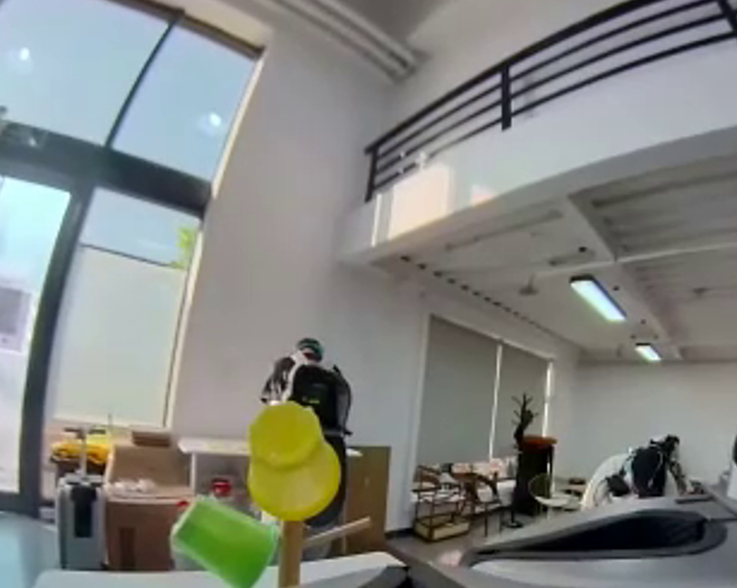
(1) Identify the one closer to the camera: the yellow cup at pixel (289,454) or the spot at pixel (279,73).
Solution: The yellow cup at pixel (289,454).
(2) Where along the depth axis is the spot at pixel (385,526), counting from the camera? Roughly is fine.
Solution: 3.1 m.
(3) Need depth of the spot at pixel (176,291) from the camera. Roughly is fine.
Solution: 2.8 m.
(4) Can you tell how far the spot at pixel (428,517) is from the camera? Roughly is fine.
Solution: 3.4 m.
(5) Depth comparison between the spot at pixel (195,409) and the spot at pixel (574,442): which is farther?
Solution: The spot at pixel (574,442).
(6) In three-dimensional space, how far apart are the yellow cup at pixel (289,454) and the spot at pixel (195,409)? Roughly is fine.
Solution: 2.7 m.
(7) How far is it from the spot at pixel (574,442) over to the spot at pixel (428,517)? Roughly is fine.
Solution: 3.3 m.
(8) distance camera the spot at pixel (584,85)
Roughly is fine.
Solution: 2.0 m.
